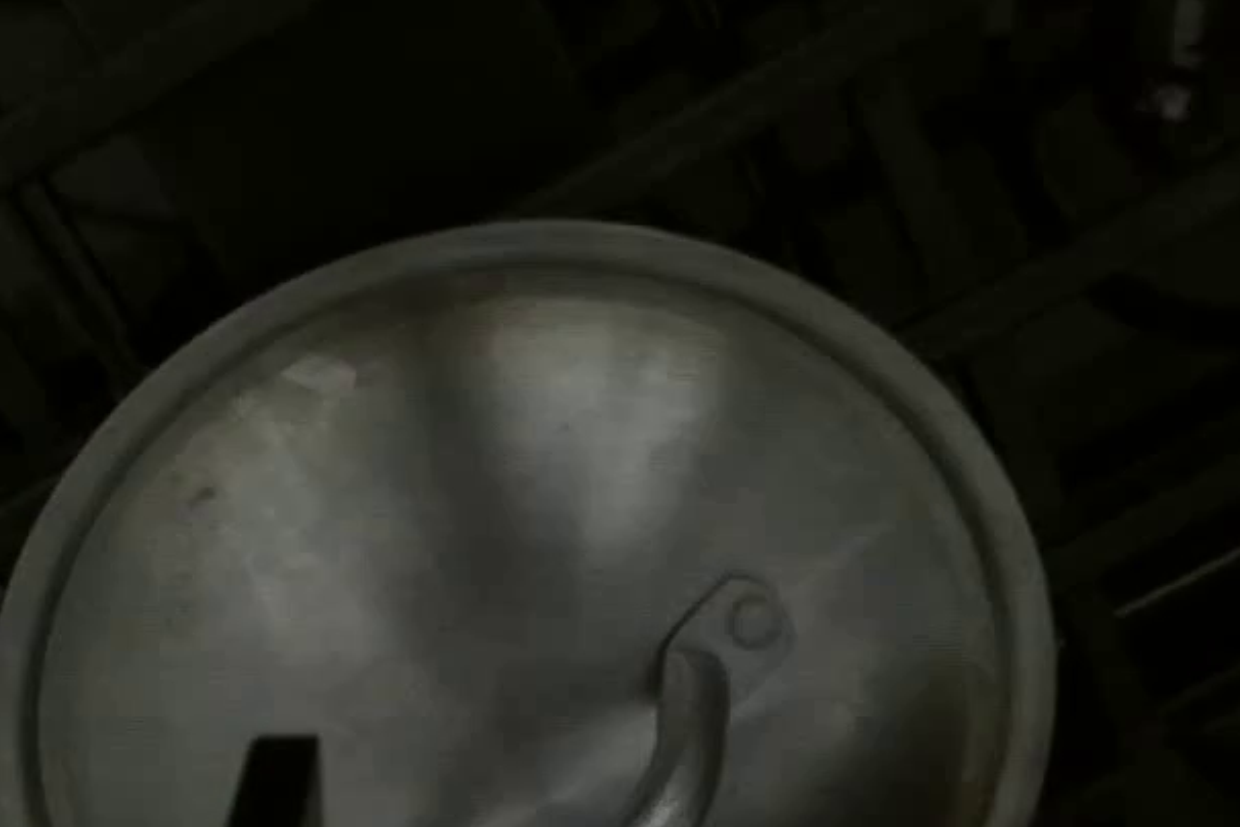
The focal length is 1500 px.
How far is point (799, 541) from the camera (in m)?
0.265
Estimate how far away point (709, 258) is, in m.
0.240
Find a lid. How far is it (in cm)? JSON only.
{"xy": [543, 516], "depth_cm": 26.3}
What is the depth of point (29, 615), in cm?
25.8
